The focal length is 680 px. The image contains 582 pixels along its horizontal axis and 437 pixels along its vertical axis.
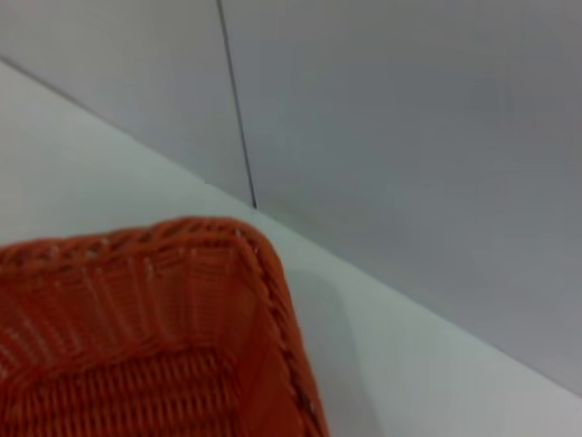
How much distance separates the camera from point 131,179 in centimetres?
51.3

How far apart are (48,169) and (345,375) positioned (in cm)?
28.2

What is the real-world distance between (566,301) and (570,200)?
0.243ft

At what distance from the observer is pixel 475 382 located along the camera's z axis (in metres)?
0.402

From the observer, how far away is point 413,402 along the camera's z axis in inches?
15.44

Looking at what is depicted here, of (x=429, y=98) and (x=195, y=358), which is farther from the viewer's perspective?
(x=195, y=358)

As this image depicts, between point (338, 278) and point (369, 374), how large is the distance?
70mm

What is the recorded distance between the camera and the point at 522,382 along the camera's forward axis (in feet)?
1.328

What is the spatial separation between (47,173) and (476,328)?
33.5cm

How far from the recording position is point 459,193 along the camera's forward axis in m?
0.335

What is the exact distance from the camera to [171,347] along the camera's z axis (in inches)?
17.10

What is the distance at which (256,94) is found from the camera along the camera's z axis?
14.65 inches

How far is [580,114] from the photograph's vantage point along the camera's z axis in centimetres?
25.9

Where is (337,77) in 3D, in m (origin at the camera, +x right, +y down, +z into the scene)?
(0.022, -0.067, 0.328)

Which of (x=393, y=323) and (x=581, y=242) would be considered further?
(x=393, y=323)

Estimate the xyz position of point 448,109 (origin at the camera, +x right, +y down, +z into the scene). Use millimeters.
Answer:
(68, -47, 299)

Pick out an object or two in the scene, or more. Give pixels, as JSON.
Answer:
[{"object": "orange basket", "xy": [132, 361]}]
